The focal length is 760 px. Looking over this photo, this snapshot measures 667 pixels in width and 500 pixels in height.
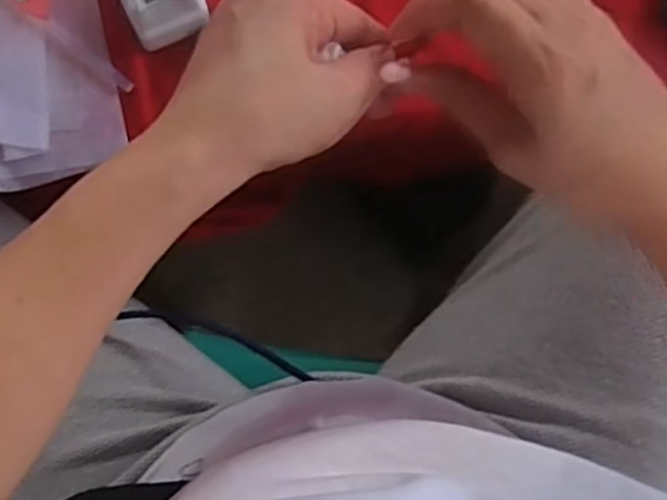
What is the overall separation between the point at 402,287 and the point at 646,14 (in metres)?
0.495

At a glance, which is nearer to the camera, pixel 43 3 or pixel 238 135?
pixel 238 135

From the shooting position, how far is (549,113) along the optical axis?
31.5 cm

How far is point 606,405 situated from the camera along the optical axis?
43.6cm

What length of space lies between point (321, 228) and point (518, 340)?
20.41 inches

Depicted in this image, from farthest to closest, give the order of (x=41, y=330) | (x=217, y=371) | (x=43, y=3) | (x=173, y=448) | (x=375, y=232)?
1. (x=375, y=232)
2. (x=217, y=371)
3. (x=43, y=3)
4. (x=173, y=448)
5. (x=41, y=330)

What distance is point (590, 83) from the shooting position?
0.310 m

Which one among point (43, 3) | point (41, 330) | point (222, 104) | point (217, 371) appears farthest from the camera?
point (217, 371)

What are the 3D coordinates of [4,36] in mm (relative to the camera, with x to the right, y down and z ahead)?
(-219, -141, 494)

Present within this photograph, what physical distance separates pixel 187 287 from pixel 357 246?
0.229 m

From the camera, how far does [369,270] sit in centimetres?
95.7

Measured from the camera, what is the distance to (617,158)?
1.052 ft

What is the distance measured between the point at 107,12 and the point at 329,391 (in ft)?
0.965

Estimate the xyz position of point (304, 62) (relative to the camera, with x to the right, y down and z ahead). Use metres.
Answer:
(-0.013, -0.073, 0.305)

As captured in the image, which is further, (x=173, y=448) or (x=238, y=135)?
(x=173, y=448)

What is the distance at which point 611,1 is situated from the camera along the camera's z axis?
51.0 cm

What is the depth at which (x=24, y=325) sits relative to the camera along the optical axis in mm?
261

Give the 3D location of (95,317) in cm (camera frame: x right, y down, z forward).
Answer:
(-9.0, 2.6, 27.9)

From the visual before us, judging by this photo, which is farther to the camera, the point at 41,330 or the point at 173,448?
the point at 173,448

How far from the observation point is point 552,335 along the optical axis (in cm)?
45.3

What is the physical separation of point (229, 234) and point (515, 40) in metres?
0.701

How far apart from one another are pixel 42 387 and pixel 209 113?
0.120 meters

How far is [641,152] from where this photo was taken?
319mm
